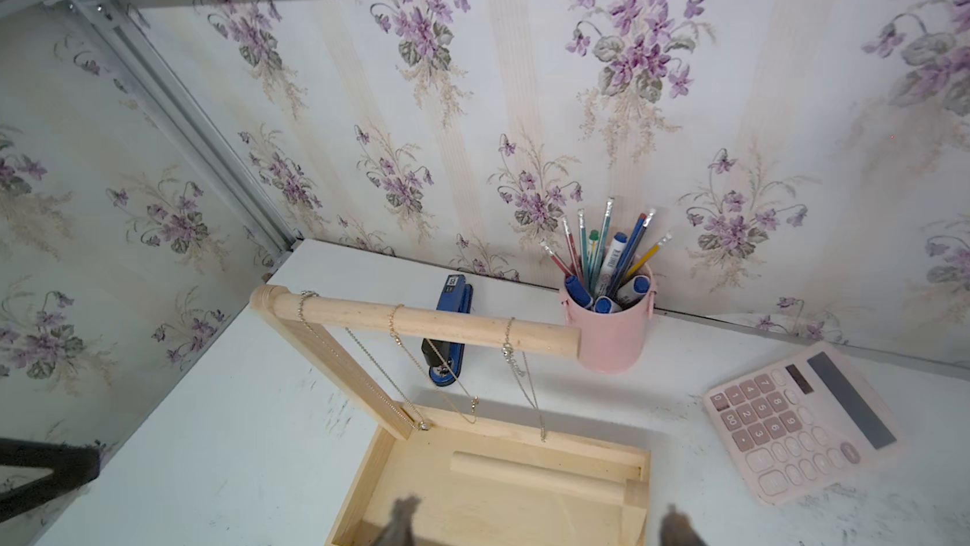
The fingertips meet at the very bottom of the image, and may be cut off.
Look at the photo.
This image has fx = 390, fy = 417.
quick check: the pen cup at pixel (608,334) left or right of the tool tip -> Right
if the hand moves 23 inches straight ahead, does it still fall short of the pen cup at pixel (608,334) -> No
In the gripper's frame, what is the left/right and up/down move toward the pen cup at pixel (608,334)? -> Right by 3.2 inches, down by 4.7 inches
